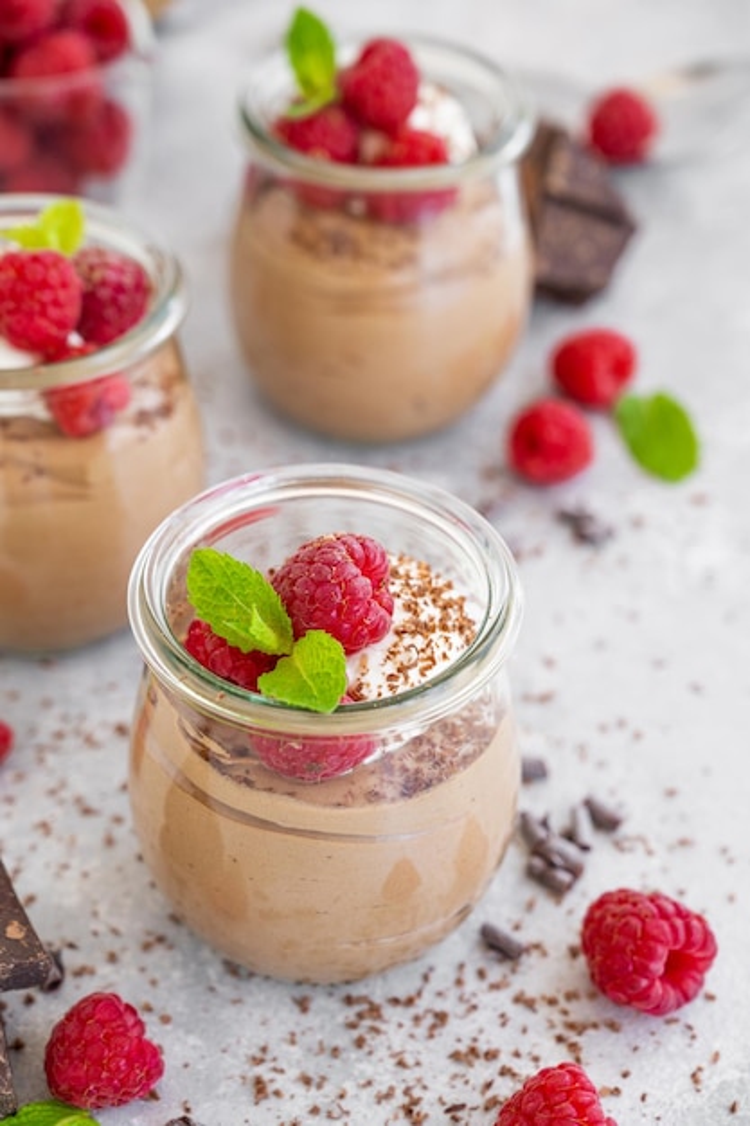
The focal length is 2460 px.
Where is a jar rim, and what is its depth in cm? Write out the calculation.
Pixel: (322, 484)
Opposite edges: (128, 596), (520, 596)
Span in pixels = 520 − 128 = 392 px
Real span ≈ 6.8 cm
Distance = focal length × real span / span in pixels = 2460 × 6.8 / 392 = 42.7 cm
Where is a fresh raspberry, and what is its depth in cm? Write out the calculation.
Pixel: (646, 950)
Opposite edges: (585, 916), (702, 983)
Span in pixels = √((702 − 585)² + (983 − 916)²) = 135 px
Real span ≈ 2.4 cm
Distance = focal length × real span / span in pixels = 2460 × 2.4 / 135 = 43.7 cm
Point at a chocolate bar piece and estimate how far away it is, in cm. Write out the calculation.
Pixel: (572, 216)
Opposite edges: (556, 125), (587, 299)
Span in pixels = √((587 − 556)² + (299 − 125)²) = 177 px
Real span ≈ 4.4 cm
Distance = focal length × real span / span in pixels = 2460 × 4.4 / 177 = 61.2 cm
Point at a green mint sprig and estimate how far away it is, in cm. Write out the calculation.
Pixel: (267, 630)
Opposite edges: (191, 556), (339, 702)
Span in pixels = √((339 − 191)² + (702 − 556)²) = 208 px
Real span ≈ 3.4 cm
Distance = focal length × real span / span in pixels = 2460 × 3.4 / 208 = 40.2 cm
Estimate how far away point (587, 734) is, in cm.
49.8
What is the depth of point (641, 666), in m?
0.514
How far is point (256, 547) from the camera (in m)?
0.452
